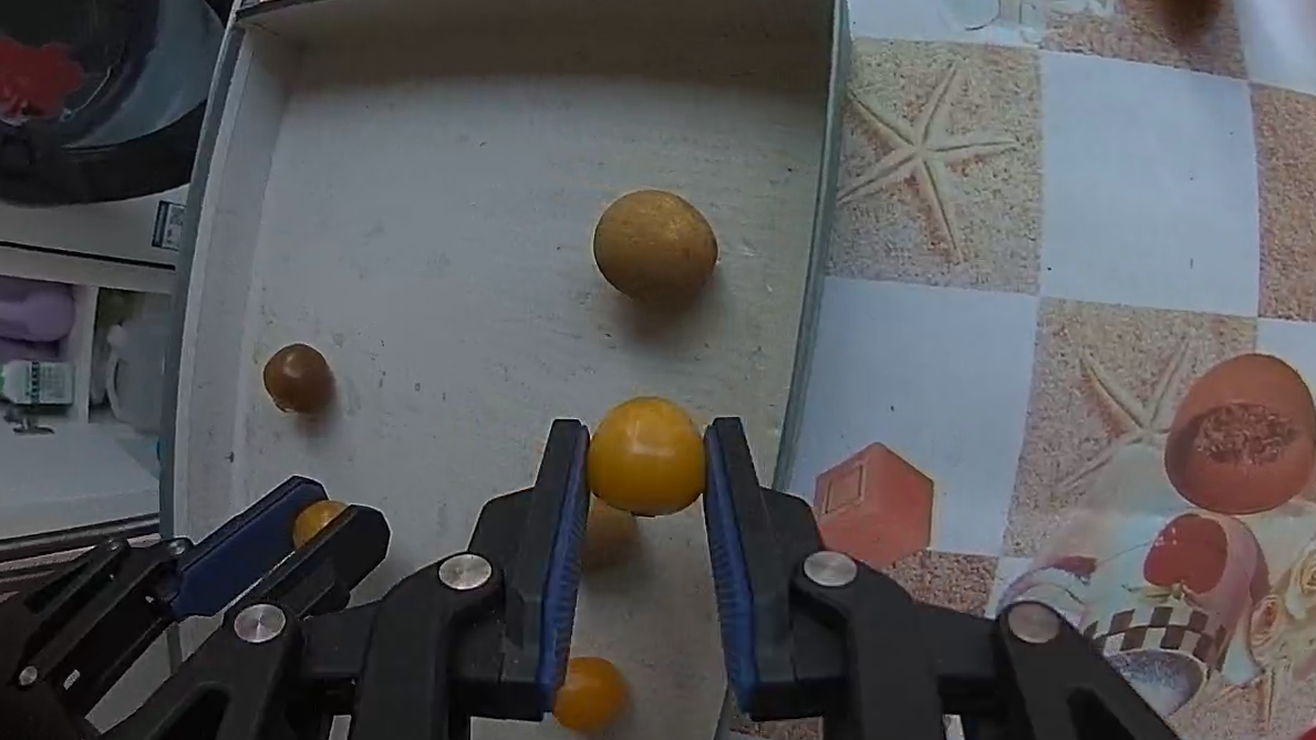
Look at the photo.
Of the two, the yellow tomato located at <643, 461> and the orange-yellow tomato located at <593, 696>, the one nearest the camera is the yellow tomato.
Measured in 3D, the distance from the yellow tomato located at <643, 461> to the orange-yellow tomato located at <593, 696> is 9.3 cm.
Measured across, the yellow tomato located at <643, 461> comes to 1.9 cm.
